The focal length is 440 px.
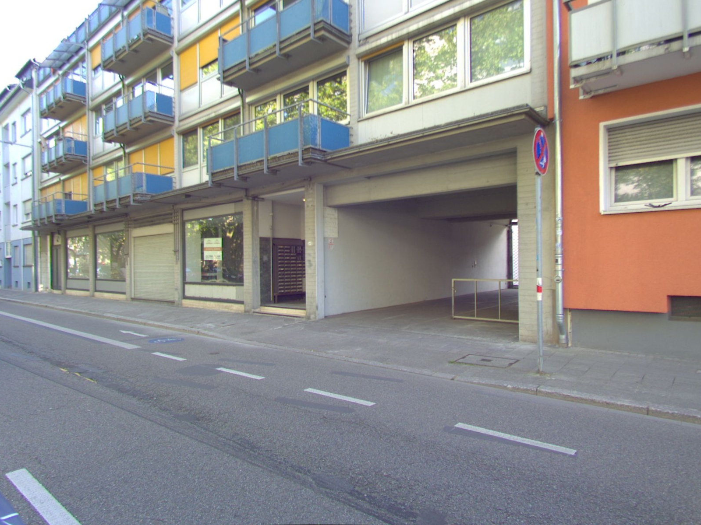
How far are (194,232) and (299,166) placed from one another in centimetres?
721

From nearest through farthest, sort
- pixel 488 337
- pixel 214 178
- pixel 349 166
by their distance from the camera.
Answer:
1. pixel 488 337
2. pixel 349 166
3. pixel 214 178

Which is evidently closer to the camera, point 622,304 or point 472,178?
point 622,304

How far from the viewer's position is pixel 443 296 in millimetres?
16402

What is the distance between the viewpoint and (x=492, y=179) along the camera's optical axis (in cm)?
869

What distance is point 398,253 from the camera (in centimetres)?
1405

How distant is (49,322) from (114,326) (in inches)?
100

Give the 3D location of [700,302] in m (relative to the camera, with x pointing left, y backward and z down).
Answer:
(-4.88, -6.48, 0.54)

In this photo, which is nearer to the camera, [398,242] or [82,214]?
[398,242]

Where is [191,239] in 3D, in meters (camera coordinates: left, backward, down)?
(5.68, -15.24, -0.81)

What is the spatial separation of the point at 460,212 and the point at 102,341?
10573mm

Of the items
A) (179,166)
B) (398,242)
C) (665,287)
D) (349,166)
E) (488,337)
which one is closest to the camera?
(665,287)

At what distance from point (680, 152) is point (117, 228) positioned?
19.0m

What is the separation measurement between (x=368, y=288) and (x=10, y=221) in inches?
1262

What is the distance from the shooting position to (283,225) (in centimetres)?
1375

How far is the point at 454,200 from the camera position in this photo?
1414 cm

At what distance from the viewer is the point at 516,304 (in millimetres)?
13947

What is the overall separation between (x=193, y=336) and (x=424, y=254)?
8476 millimetres

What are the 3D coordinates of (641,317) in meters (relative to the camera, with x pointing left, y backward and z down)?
(-4.28, -6.76, 0.80)

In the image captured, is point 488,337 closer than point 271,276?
Yes

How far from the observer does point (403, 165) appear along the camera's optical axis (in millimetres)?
9247

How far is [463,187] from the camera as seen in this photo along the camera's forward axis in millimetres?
9052

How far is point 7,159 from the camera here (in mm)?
30204
